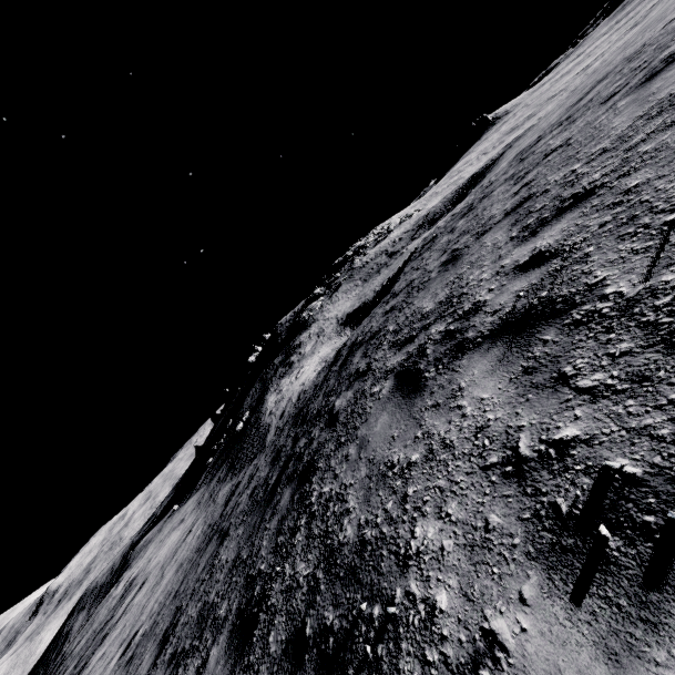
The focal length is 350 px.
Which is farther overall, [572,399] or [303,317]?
[303,317]

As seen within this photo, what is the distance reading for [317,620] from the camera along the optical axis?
8.34 ft

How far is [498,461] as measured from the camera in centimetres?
208

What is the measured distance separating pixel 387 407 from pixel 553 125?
35.5ft

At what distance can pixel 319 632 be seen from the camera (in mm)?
2419

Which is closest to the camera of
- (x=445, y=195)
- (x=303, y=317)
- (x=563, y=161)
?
(x=563, y=161)

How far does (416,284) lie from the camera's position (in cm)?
900

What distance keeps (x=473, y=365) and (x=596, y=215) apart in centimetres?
191

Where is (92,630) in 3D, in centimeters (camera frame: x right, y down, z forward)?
(-1116, 1337, 1620)

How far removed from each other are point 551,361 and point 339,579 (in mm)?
2196

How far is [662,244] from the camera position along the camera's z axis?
7.56ft

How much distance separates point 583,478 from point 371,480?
2012mm

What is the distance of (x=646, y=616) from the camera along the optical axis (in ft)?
3.55

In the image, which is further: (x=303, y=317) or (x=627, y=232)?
(x=303, y=317)

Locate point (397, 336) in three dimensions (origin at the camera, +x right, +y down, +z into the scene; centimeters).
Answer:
(113, -1, 664)

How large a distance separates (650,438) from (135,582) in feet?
70.9

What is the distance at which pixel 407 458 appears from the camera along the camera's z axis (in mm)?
3000

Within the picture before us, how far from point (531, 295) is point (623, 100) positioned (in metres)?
4.87

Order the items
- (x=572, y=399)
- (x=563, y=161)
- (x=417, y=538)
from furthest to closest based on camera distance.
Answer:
1. (x=563, y=161)
2. (x=417, y=538)
3. (x=572, y=399)

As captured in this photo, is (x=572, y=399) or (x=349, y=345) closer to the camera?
(x=572, y=399)

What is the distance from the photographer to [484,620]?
4.85 ft

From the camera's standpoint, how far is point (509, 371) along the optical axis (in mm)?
2681

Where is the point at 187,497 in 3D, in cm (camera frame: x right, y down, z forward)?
(-1260, 1352, 2999)
